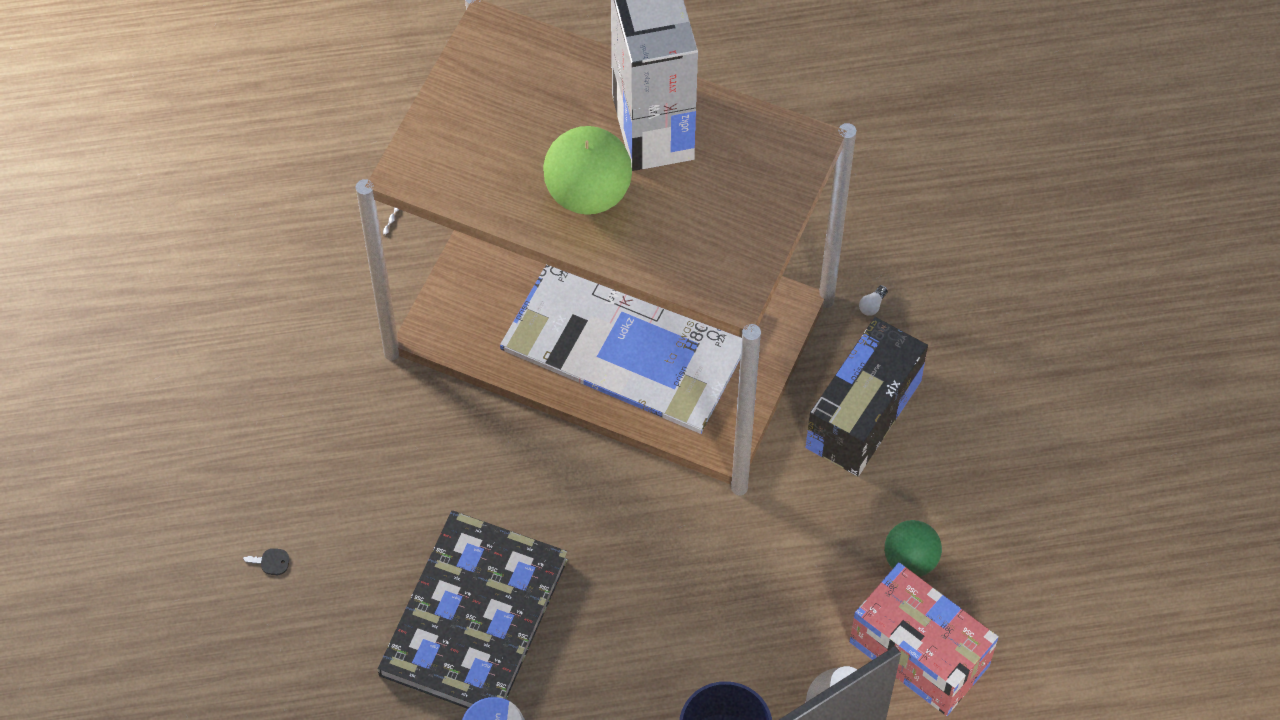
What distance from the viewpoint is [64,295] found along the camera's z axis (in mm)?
2794

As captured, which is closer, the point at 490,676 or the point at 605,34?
the point at 490,676

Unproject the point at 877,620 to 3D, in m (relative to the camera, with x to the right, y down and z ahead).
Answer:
(0.227, 0.249, 2.534)

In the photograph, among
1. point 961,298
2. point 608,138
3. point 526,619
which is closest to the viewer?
point 608,138

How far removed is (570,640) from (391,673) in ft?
0.586

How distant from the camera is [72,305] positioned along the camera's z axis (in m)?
2.788

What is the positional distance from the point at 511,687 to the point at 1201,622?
682 mm

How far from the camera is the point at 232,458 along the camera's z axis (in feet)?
8.861

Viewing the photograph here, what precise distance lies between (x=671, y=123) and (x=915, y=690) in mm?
605

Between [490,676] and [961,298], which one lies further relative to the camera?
[961,298]

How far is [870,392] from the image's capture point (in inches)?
104.31

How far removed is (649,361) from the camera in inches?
107.29

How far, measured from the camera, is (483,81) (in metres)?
2.538

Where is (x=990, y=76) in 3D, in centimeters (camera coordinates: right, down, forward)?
(38.7, -31.3, 293.1)

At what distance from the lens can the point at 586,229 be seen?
2458 millimetres

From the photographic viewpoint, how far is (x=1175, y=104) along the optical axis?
114.69 inches

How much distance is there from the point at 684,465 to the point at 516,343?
0.710 ft
